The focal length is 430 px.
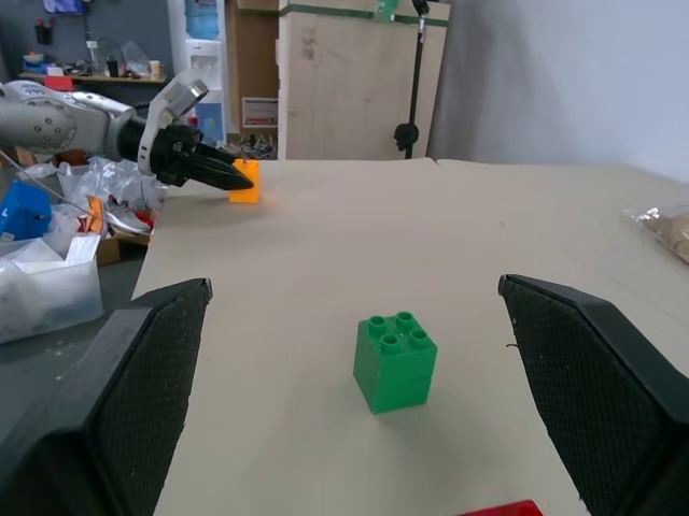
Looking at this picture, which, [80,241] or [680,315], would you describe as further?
[80,241]

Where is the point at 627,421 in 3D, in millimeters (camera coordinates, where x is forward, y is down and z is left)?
(62, 24, -42)

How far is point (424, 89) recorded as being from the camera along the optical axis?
3.864 ft

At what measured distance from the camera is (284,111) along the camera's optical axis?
3.693ft

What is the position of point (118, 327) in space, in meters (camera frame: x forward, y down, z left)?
(0.071, 0.012, 0.037)

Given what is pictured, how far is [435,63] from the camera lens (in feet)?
3.78

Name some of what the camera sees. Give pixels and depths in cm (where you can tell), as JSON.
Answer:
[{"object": "table", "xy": [324, 247]}, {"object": "green cube", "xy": [395, 362], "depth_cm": 20.7}, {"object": "orange cube", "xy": [251, 170], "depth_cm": 47.1}]

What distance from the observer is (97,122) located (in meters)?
0.43

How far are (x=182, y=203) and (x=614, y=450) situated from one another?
45.7 cm

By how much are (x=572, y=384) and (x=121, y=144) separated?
0.48 meters

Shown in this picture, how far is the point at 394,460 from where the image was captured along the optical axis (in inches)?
7.99

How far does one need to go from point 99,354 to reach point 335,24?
3.750 feet

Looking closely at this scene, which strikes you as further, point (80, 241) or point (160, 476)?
point (80, 241)

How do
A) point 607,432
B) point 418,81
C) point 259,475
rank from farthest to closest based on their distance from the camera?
point 418,81, point 259,475, point 607,432

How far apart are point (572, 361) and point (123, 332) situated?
0.253 ft

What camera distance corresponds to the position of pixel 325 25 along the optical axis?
1.04 meters

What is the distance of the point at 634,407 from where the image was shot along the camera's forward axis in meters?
0.06

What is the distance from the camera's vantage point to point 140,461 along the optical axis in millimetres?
65
